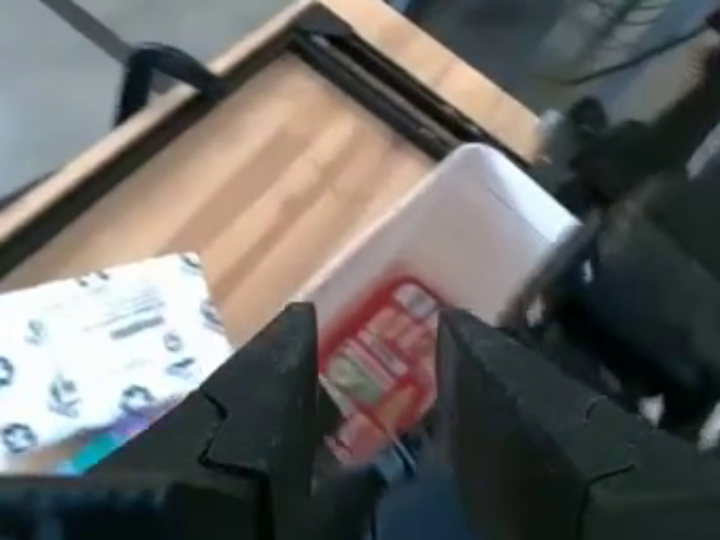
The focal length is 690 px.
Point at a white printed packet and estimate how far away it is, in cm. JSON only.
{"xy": [90, 347], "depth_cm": 47.8}
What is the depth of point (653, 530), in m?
0.050
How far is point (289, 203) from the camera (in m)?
0.662
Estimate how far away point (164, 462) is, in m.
0.060
